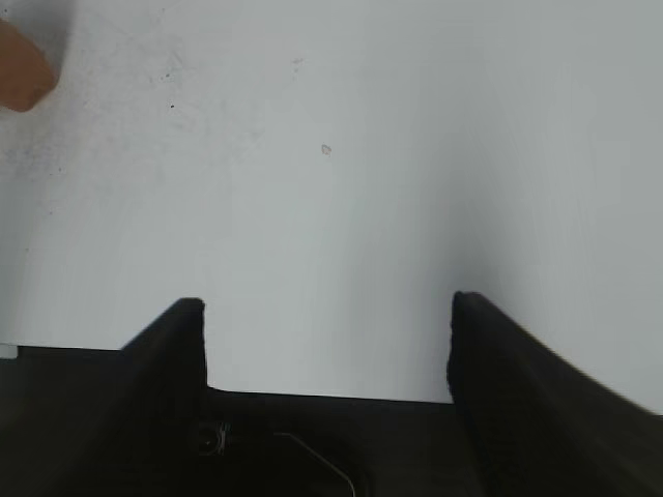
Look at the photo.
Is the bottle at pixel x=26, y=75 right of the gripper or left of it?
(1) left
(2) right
1
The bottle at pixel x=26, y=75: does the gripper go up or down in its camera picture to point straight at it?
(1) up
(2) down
1
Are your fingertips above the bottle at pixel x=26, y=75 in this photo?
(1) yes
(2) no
2
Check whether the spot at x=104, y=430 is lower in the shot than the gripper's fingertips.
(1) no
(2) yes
2
